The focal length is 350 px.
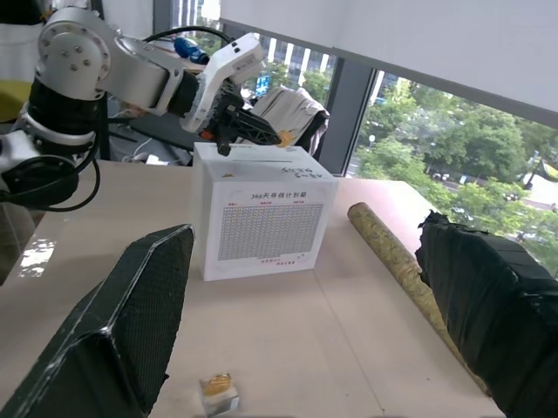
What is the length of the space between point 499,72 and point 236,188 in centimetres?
47.0

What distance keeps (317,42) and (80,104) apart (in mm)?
771

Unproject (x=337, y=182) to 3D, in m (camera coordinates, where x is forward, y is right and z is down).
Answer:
(0.431, 0.079, -0.033)

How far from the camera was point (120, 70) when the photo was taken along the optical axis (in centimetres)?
30.1

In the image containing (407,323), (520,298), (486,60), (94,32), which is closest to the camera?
(520,298)

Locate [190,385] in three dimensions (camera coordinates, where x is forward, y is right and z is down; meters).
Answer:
(0.303, -0.074, 0.156)

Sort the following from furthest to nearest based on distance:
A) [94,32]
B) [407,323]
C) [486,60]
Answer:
[486,60] → [407,323] → [94,32]

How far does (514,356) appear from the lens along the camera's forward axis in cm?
6.4

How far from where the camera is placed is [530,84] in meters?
0.506

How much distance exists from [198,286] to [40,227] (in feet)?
0.813

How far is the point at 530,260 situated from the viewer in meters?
0.069

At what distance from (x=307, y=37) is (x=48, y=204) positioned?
33.09 inches

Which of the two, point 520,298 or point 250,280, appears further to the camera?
point 250,280

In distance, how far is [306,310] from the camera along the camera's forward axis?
0.405m

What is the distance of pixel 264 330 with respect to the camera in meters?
0.372

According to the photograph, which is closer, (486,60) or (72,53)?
(72,53)

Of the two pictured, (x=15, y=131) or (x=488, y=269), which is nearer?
(x=488, y=269)

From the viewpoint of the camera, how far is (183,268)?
93mm

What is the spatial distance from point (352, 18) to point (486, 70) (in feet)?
1.257

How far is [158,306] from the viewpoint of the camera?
7.5cm

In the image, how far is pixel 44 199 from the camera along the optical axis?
1.088 feet

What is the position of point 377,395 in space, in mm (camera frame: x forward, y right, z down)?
(322, 97, 176)

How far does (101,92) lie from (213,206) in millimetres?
154
